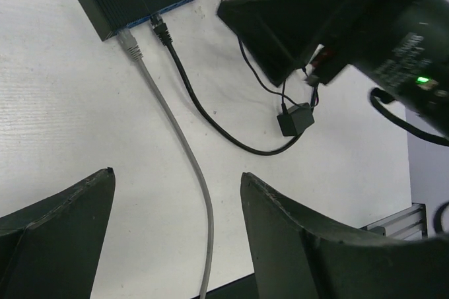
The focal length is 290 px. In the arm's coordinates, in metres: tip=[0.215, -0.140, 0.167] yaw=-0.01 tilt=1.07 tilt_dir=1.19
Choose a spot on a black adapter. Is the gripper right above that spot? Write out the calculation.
Black adapter: at (295, 119)
Spot straight below the gripper: (93, 170)
Error right in the image ≈ 0.276 m
Error up in the image ≈ 0.072 m
Image right, in the arm's axes = (cos(yaw), sin(yaw)) = (cos(-0.01), sin(-0.01)) = (1.000, -0.010)
Image up, in the arm's axes = (-sin(yaw), cos(yaw)) = (0.010, 1.000)
Move = error right × image right + error up × image up = 0.276 × (1.000, -0.010) + 0.072 × (0.010, 1.000) = (0.277, 0.069) m
Goal = tip + move = (0.215, -0.140) + (0.277, 0.069) = (0.492, -0.071) m
Length of the move = √(0.277² + 0.069²) = 0.285 m
Lined up (within 0.02 m)? 0.285 ≥ 0.02, so no
